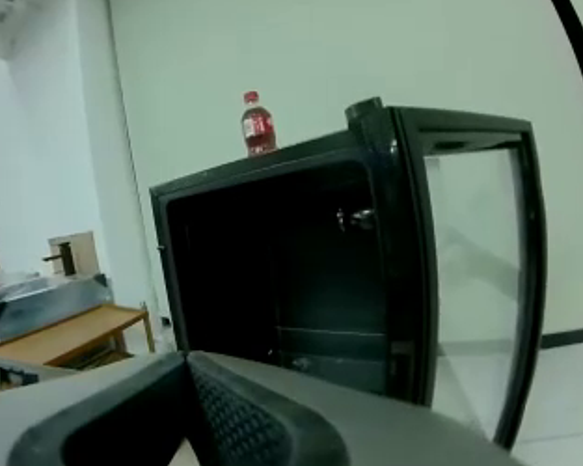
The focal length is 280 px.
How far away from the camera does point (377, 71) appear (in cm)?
79.2

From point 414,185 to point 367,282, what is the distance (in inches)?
16.38

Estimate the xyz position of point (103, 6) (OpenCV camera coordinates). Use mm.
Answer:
(-943, -1315, 1062)

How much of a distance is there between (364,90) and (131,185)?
42.29 inches

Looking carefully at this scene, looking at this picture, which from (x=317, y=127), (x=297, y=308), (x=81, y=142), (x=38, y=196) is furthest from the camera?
(x=38, y=196)

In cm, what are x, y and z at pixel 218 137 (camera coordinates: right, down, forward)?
(-25.6, -36.3, 100.2)

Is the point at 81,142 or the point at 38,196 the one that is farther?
the point at 38,196

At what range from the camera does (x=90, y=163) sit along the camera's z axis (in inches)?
39.68

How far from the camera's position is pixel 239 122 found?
3.163 ft

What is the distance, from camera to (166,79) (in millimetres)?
1035

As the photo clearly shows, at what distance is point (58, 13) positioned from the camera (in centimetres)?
95.5

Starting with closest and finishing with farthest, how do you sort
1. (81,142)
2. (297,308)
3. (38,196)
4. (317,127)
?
(297,308)
(317,127)
(81,142)
(38,196)

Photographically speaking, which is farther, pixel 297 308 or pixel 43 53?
pixel 43 53

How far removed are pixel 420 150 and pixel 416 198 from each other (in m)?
0.042

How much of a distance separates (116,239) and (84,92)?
742mm

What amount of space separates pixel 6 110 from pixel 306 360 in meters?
2.628

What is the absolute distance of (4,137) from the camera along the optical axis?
54.05 inches

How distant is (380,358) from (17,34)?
113.39 inches

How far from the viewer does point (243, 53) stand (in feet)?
2.977

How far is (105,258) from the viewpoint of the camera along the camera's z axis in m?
1.055

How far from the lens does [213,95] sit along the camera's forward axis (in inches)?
38.52

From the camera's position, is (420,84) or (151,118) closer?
(420,84)

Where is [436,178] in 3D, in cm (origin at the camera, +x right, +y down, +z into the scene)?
(16.9, -5.9, 33.0)
